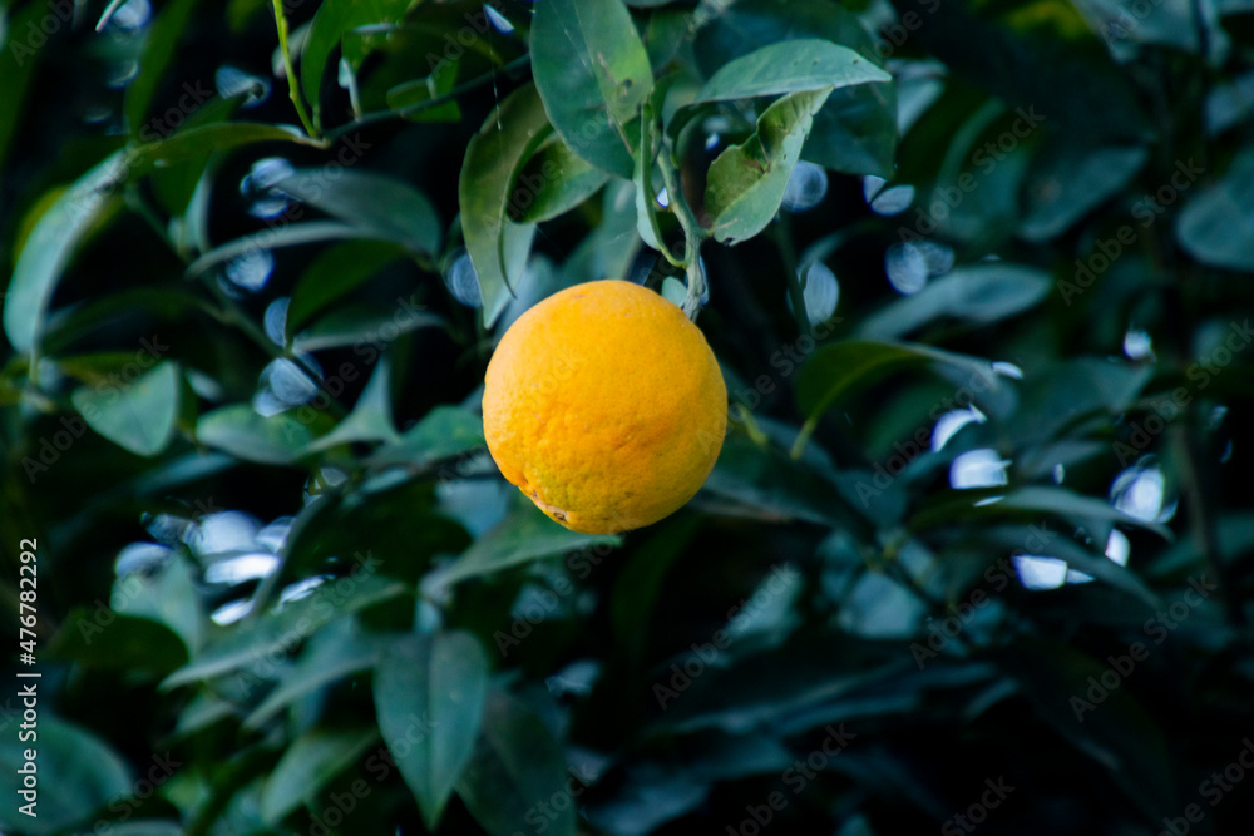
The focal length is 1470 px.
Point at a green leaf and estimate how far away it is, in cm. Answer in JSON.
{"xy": [1025, 503], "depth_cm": 56.9}
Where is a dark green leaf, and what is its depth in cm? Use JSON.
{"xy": [493, 197], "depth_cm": 46.5}
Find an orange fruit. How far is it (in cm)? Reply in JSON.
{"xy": [606, 407], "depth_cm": 41.0}
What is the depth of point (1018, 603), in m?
0.67
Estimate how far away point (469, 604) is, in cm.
64.4
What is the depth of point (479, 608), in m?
0.64
